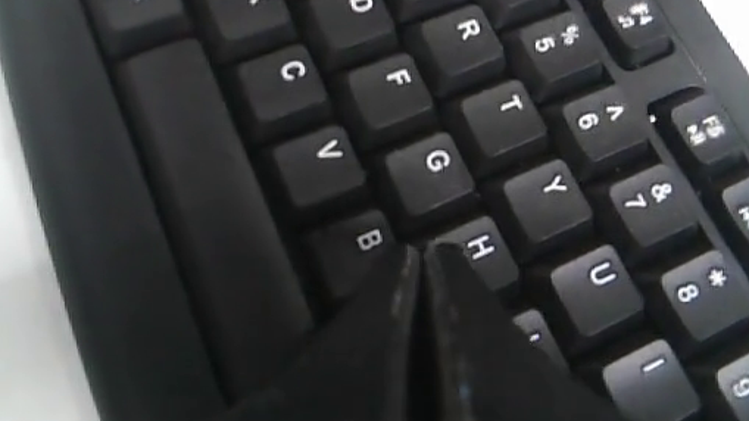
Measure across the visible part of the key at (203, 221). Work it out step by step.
Actual span ≈ 1.8 cm
Opposite edges: (169, 234), (265, 200)
Span in pixels = sqrt((265 - 169)^2 + (234 - 200)^2) = 102 px
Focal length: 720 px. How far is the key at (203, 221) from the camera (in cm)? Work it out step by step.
Distance from the camera = focal length * actual span / span in pixels = 720 * 1.8 / 102 = 12.7 cm
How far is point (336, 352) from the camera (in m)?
0.081
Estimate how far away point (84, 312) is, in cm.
12.9
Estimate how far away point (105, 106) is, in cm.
14.0
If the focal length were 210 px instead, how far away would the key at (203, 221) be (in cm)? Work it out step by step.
Distance from the camera = focal length * actual span / span in pixels = 210 * 1.8 / 102 = 3.7 cm
